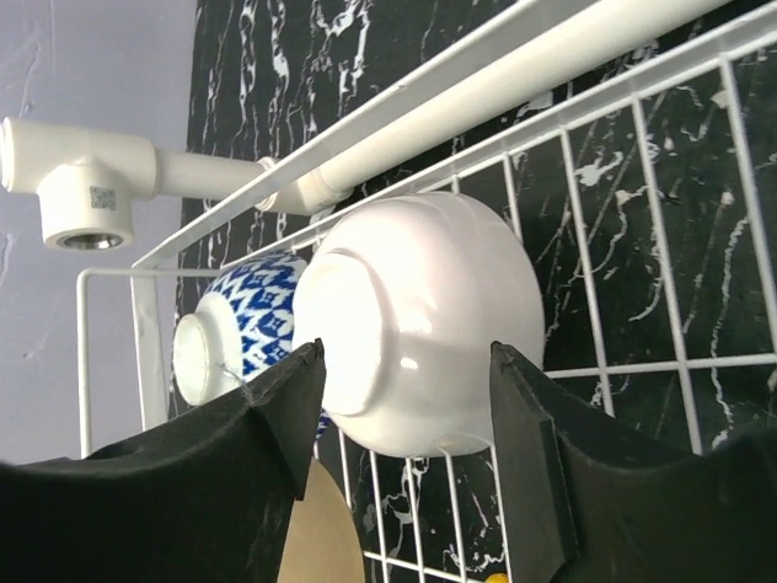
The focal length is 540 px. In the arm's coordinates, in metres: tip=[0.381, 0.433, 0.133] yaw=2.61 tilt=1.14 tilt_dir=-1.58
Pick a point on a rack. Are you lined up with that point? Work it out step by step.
Rack: at (776, 16)
Going straight down, the gripper lands at: (533, 344)
Offset right in the image ≈ 0.077 m
Offset up in the image ≈ 0.090 m
Image right, in the arm's axes = (cos(yaw), sin(yaw)) = (cos(2.61), sin(2.61)) = (-0.862, 0.507)
Image up, in the arm's axes = (-sin(yaw), cos(yaw)) = (-0.507, -0.862)
Move = offset right × image right + offset up × image up = 0.077 × (-0.862, 0.507) + 0.090 × (-0.507, -0.862) = (-0.112, -0.039) m
Goal = tip + move = (0.381, 0.433) + (-0.112, -0.039) = (0.269, 0.394) m
Length of the move = √((-0.112)² + (-0.039)²) = 0.119 m
Lined up (within 0.02 m)? 0.119 ≥ 0.02, so no
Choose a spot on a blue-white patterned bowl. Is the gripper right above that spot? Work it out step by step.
Blue-white patterned bowl: at (232, 337)
Going straight down, the gripper lands at: (533, 344)
Offset right in the image ≈ -0.150 m
Offset up in the image ≈ -0.001 m
Image right, in the arm's axes = (cos(yaw), sin(yaw)) = (cos(2.61), sin(2.61)) = (-0.862, 0.507)
Image up, in the arm's axes = (-sin(yaw), cos(yaw)) = (-0.507, -0.862)
Move = offset right × image right + offset up × image up = -0.150 × (-0.862, 0.507) + (-0.001) × (-0.507, -0.862) = (0.130, -0.075) m
Goal = tip + move = (0.381, 0.433) + (0.130, -0.075) = (0.511, 0.358) m
Length of the move = √(0.130² + (-0.075)²) = 0.150 m
Lined up (within 0.02 m)? 0.150 ≥ 0.02, so no
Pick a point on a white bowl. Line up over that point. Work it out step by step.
White bowl: at (417, 288)
Going straight down, the gripper lands at: (533, 344)
Offset right in the image ≈ -0.016 m
Offset up in the image ≈ 0.020 m
Image right, in the arm's axes = (cos(yaw), sin(yaw)) = (cos(2.61), sin(2.61)) = (-0.862, 0.507)
Image up, in the arm's axes = (-sin(yaw), cos(yaw)) = (-0.507, -0.862)
Move = offset right × image right + offset up × image up = -0.016 × (-0.862, 0.507) + 0.020 × (-0.507, -0.862) = (0.004, -0.025) m
Goal = tip + move = (0.381, 0.433) + (0.004, -0.025) = (0.385, 0.408) m
Length of the move = √(0.004² + (-0.025)²) = 0.025 m
Lined up before the move (within 0.02 m)? 0.025 ≥ 0.02, so no
